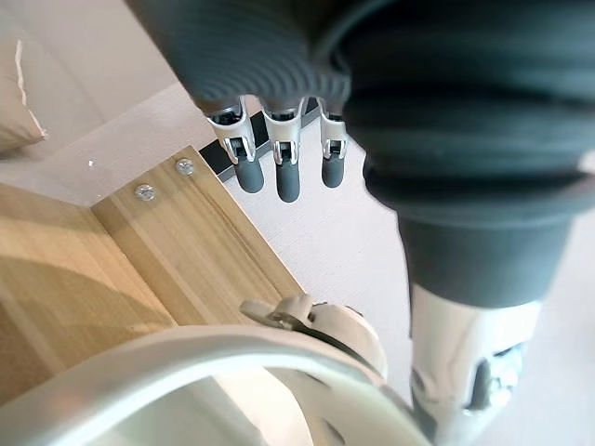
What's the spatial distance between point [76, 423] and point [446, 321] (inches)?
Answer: about 2.7 inches
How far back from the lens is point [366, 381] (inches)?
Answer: about 2.5 inches
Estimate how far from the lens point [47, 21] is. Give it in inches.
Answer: about 7.5 inches
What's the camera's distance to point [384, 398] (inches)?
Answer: about 2.5 inches
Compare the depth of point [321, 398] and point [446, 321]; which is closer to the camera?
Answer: point [446, 321]
